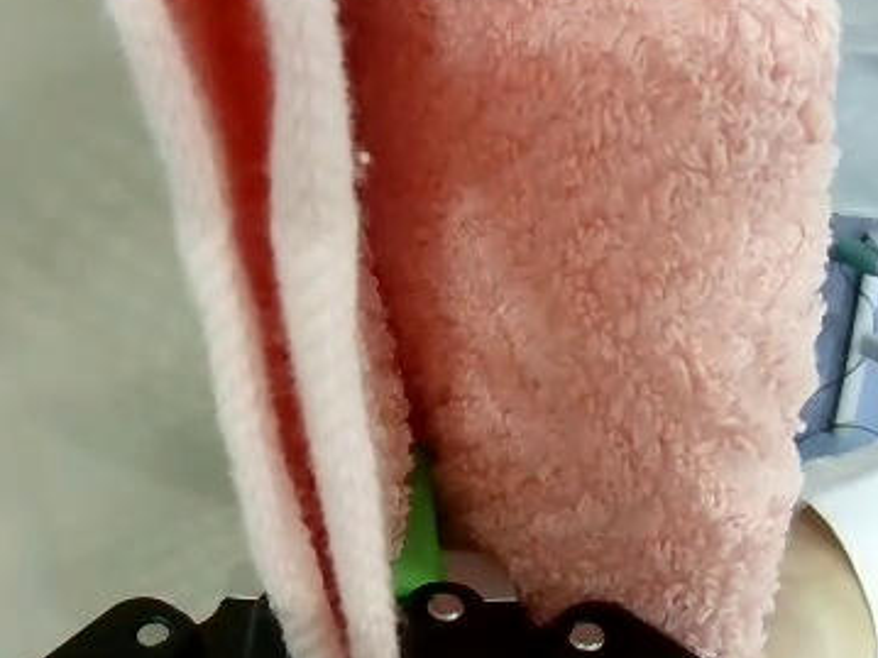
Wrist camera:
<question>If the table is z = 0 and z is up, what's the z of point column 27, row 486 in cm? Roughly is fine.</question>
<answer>0 cm</answer>
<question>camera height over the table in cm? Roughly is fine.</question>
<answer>49 cm</answer>
